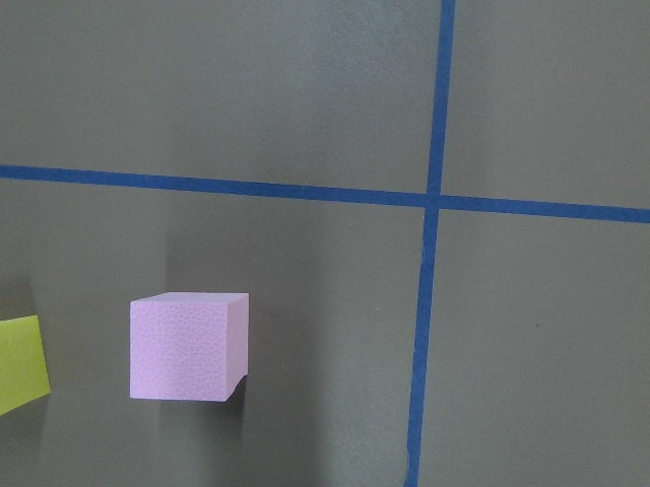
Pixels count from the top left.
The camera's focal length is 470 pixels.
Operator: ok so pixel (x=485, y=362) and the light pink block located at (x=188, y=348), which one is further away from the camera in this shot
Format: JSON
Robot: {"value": "pixel (x=485, y=362)"}
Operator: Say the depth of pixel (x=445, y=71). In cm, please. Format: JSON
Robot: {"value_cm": 34.2}
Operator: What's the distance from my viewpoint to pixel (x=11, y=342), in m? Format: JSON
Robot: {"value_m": 0.327}
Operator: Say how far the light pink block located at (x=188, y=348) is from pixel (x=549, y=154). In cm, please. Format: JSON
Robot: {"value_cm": 28.3}
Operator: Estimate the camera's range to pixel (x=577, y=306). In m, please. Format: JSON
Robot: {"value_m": 0.338}
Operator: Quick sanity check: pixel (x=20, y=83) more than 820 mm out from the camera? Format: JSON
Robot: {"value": false}
